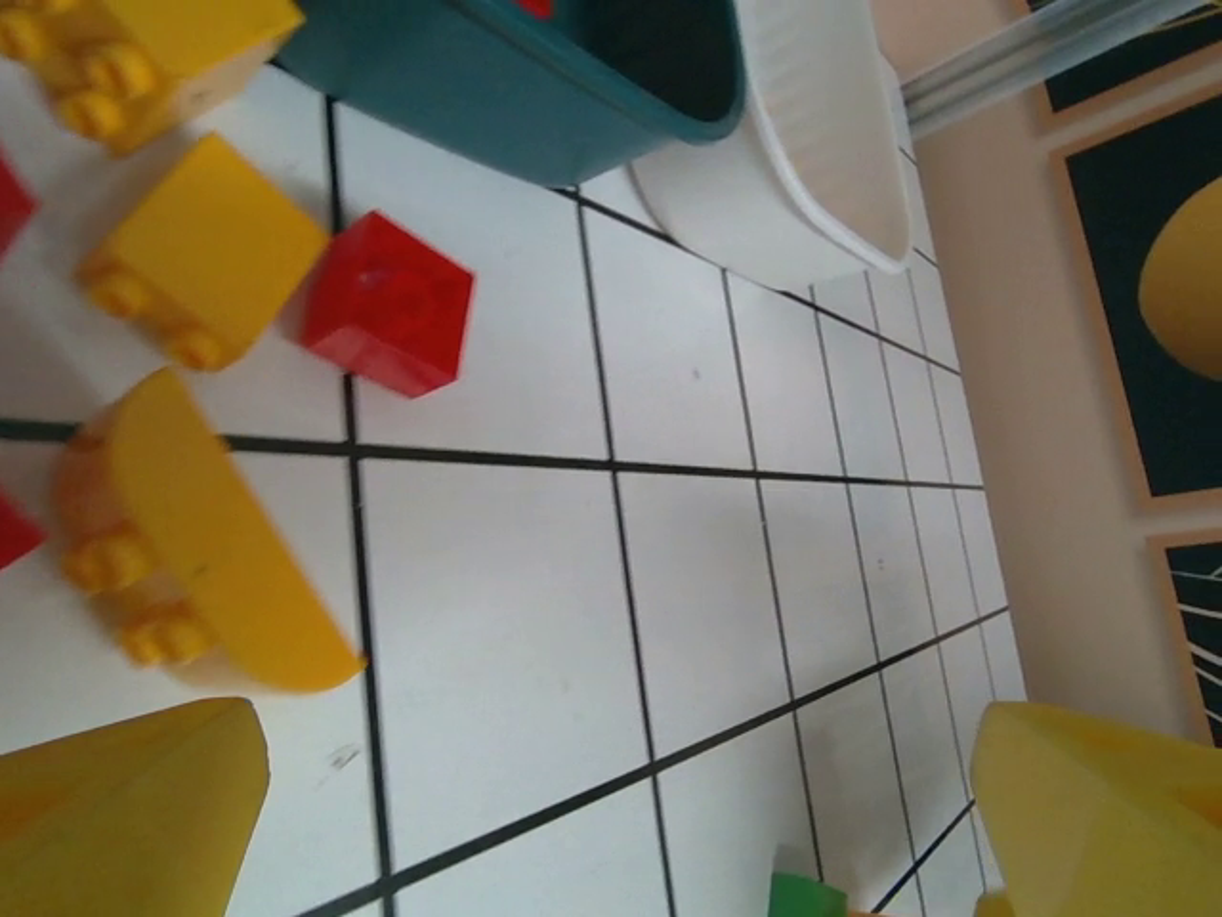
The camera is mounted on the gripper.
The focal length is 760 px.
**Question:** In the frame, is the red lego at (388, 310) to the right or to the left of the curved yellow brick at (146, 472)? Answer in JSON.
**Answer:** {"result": "right"}

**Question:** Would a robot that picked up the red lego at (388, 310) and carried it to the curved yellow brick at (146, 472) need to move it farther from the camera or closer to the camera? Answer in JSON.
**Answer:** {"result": "closer"}

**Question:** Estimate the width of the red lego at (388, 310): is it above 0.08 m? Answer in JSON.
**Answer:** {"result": false}

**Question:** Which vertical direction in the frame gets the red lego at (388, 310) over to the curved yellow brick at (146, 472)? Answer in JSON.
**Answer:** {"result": "down"}

